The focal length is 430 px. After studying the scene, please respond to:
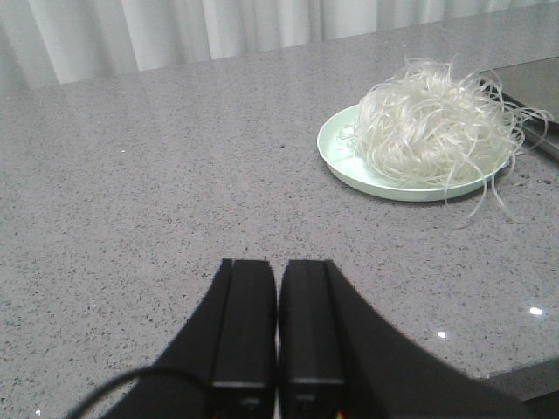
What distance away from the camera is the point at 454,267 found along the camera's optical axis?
12.51 inches

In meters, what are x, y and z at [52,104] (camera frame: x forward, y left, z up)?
(0.664, 0.350, 0.132)

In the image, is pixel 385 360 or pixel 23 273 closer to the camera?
pixel 385 360

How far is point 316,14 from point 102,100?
0.400 meters

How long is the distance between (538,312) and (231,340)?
270mm

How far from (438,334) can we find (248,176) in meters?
0.241

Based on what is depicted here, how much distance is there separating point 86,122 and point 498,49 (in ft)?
2.016

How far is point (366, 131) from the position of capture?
42.0cm

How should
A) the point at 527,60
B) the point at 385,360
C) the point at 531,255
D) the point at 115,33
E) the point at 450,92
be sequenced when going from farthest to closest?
the point at 115,33, the point at 527,60, the point at 450,92, the point at 531,255, the point at 385,360

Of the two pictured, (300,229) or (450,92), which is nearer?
(300,229)

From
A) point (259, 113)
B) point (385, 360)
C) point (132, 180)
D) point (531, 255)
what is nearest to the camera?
point (385, 360)

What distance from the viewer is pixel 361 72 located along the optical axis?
64.0 centimetres

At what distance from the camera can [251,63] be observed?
0.725 m

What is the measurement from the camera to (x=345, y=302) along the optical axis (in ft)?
0.295

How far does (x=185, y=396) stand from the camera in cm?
6.5

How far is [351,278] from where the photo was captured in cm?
31.9

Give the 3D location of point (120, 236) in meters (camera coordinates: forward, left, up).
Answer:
(0.387, 0.144, -0.041)

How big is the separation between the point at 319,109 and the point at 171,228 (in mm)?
264

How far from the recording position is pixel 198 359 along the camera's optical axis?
74mm

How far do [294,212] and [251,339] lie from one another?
307 mm

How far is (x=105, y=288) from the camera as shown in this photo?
337mm

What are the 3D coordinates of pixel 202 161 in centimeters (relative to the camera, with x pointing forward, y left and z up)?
(47.9, 8.7, 3.2)

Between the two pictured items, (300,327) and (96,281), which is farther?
(96,281)
